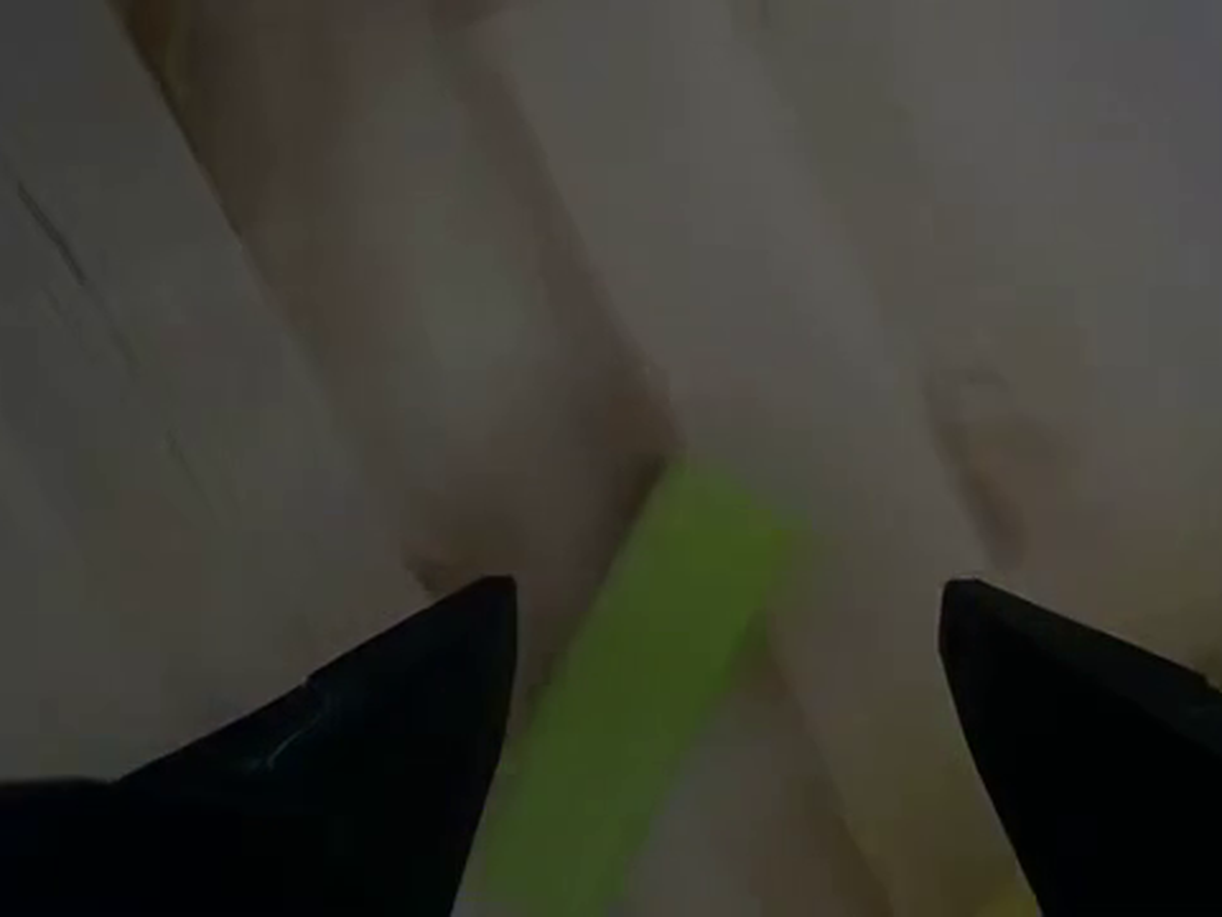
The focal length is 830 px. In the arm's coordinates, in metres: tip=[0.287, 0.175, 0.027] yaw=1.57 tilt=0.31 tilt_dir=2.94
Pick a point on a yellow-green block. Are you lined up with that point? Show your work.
Yellow-green block: at (642, 671)
Going straight down, the gripper lands at: (705, 564)
Error right in the image ≈ -0.010 m
Error up in the image ≈ -0.018 m
Image right, in the arm's axes = (cos(yaw), sin(yaw)) = (cos(1.57), sin(1.57)) = (0.001, 1.000)
Image up, in the arm's axes = (-sin(yaw), cos(yaw)) = (-1.000, 0.001)
Move = error right · image right + error up · image up = -0.010 · (0.001, 1.000) + (-0.018) · (-1.000, 0.001) = (0.018, -0.010) m
Target = tip + move = (0.287, 0.175) + (0.018, -0.010) = (0.305, 0.165) m
Length of the move = √(0.018² + (-0.010)²) = 0.021 m
Lined up (within 0.02 m)? 0.021 ≥ 0.02, so no
